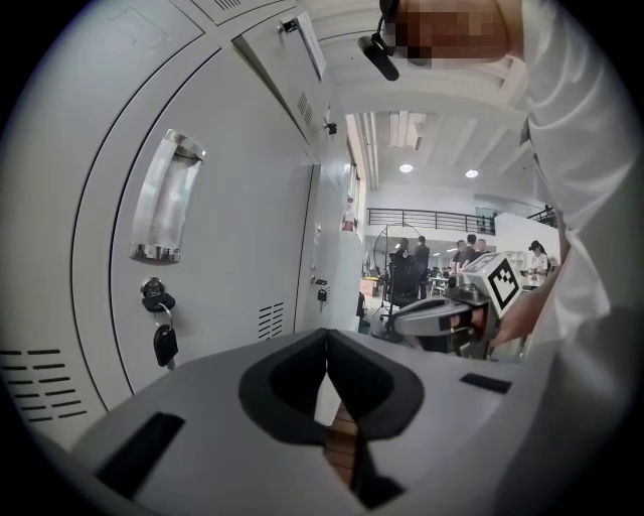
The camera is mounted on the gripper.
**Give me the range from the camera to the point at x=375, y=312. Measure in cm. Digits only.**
263.2

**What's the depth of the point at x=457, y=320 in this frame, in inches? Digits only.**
5.9

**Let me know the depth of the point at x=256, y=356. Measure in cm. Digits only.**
6.4

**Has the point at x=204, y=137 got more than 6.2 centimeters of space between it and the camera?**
yes

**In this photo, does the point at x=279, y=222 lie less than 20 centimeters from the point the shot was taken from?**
no

